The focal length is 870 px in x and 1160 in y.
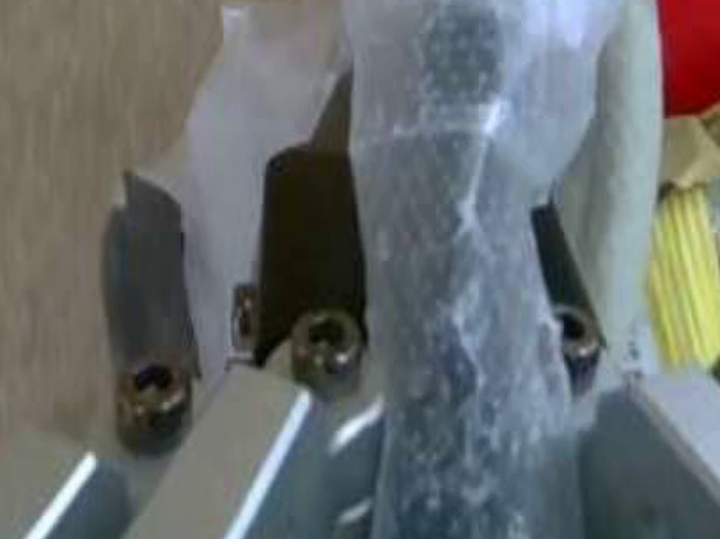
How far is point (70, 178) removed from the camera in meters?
0.368

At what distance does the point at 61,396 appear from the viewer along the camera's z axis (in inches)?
13.69

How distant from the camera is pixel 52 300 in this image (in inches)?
14.00

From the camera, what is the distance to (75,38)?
384 mm

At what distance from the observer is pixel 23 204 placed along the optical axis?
362mm

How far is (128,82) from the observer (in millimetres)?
384

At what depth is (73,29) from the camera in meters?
0.384

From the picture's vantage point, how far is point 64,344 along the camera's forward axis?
353 millimetres
